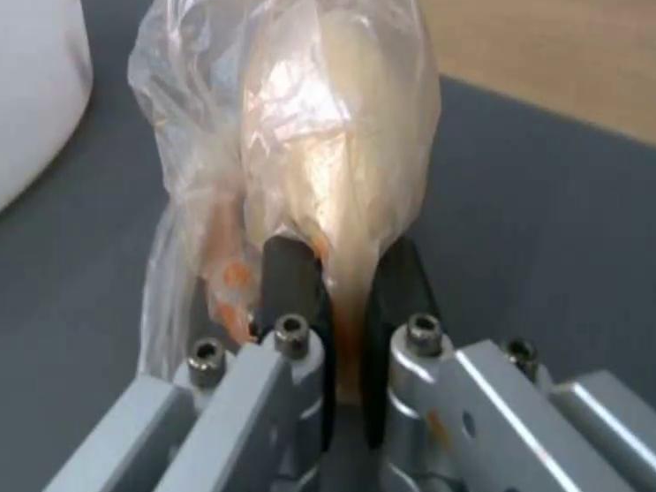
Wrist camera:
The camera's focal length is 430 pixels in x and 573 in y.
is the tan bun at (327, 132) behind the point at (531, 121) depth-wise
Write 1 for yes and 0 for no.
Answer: 0
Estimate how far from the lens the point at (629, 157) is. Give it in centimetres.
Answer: 16.2 cm
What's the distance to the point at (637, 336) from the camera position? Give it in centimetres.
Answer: 12.0 cm
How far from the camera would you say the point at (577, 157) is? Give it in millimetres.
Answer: 164 mm
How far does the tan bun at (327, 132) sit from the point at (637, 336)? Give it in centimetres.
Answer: 9.2 cm
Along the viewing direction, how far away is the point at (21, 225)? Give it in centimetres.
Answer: 16.1 cm
